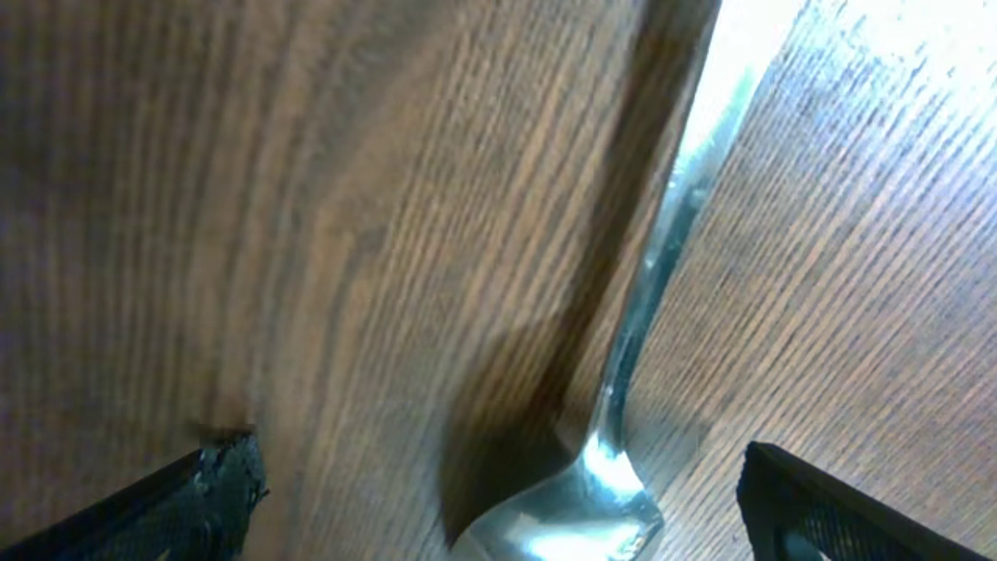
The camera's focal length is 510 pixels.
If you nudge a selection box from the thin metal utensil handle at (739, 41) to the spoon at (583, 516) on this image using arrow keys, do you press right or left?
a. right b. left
b
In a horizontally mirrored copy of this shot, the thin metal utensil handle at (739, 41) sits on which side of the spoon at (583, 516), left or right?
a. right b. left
b
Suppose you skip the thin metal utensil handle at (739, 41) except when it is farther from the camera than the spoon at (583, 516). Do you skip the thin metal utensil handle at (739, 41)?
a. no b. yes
b
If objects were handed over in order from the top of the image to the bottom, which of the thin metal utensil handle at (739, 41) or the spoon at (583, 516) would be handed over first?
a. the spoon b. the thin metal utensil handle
b
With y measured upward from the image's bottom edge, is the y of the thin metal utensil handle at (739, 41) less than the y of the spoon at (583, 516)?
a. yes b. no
b
